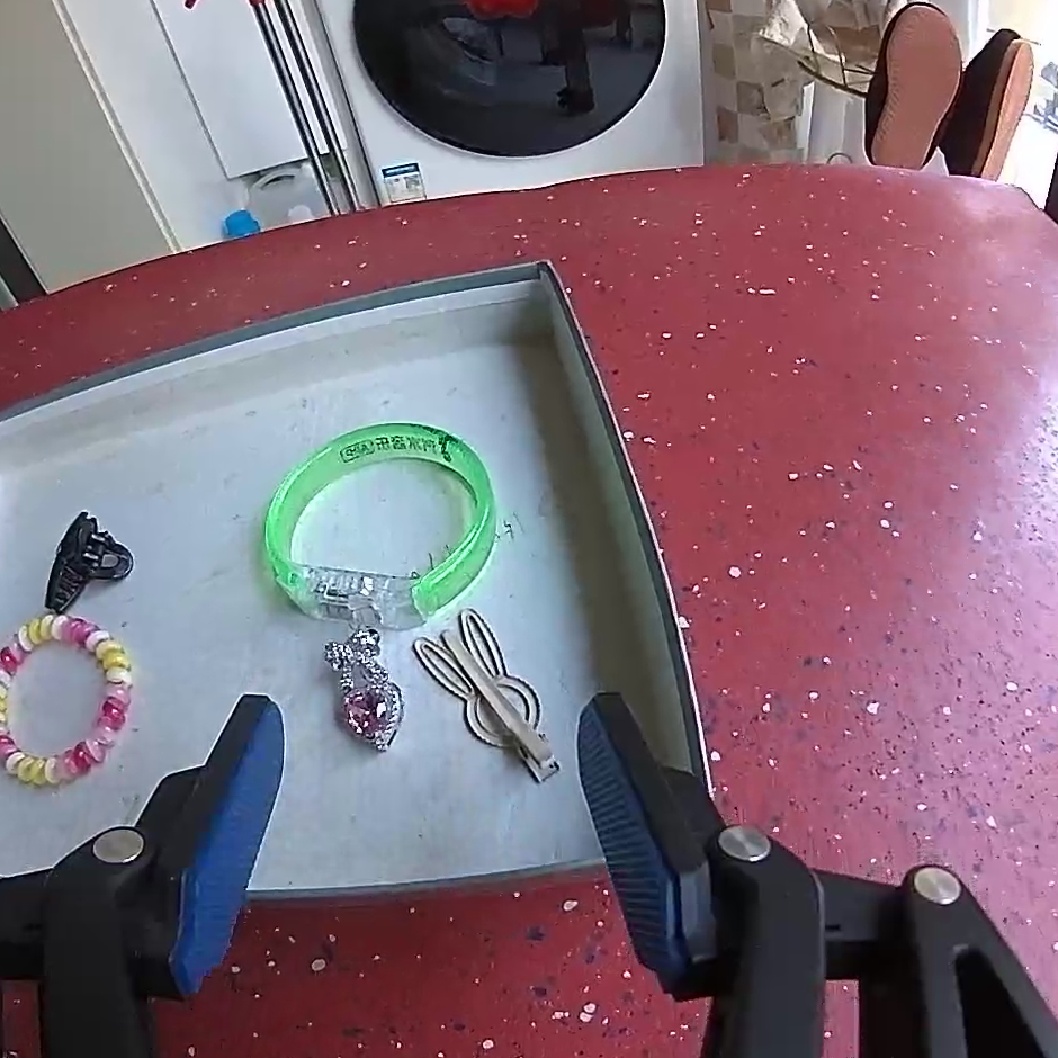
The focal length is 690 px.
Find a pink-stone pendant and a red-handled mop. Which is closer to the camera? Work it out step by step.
Pink-stone pendant: at (368, 699), depth ~ 18.7 cm
Red-handled mop: at (278, 52), depth ~ 76.4 cm
Compare the depths: 18.7 < 76.4
Answer: pink-stone pendant
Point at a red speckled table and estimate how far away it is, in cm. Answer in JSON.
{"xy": [953, 558], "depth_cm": 17.9}
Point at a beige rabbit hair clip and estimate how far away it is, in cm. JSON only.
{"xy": [486, 688], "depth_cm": 18.7}
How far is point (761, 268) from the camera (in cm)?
27.7
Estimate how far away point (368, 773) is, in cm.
18.3
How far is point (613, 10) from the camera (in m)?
0.829
